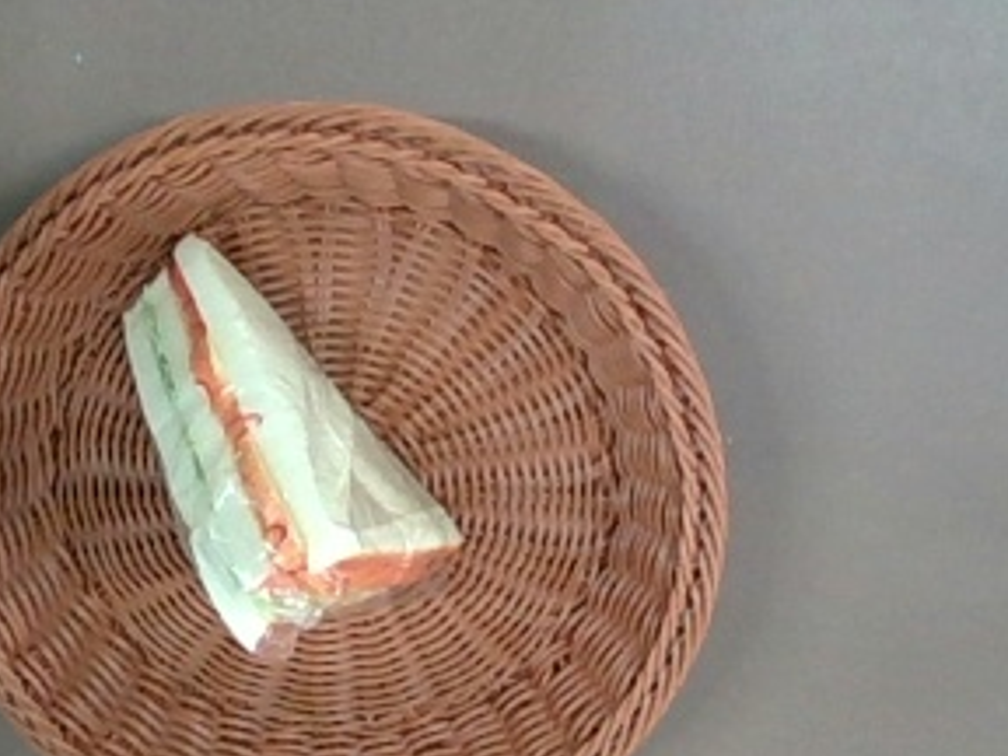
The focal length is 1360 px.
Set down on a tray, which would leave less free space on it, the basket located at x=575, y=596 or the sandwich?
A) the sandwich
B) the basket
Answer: B
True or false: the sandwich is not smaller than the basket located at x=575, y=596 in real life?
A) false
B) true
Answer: A
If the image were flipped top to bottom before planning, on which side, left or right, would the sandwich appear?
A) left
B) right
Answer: A
